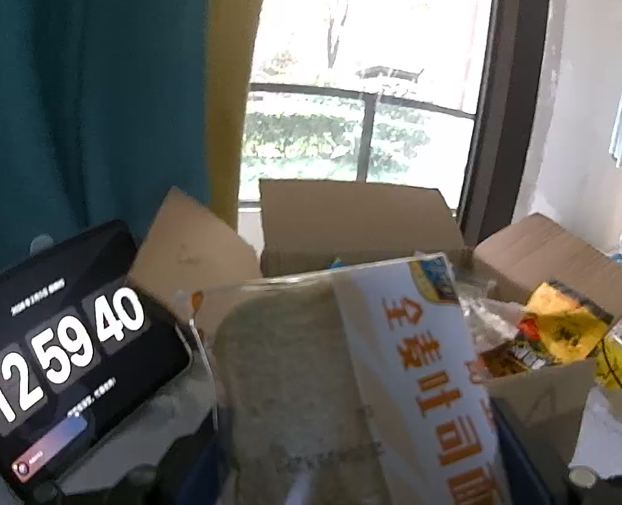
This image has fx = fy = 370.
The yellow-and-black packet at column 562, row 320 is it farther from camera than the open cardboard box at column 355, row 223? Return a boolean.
False
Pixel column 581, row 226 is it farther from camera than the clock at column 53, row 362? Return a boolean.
True
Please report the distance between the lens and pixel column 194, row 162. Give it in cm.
Approximately 34.5 centimeters
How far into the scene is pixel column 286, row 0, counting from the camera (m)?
Approximately 1.566 meters
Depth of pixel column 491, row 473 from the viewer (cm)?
Approximately 7.8 centimeters
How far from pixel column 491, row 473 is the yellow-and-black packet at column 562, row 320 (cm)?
Approximately 29.0 centimeters
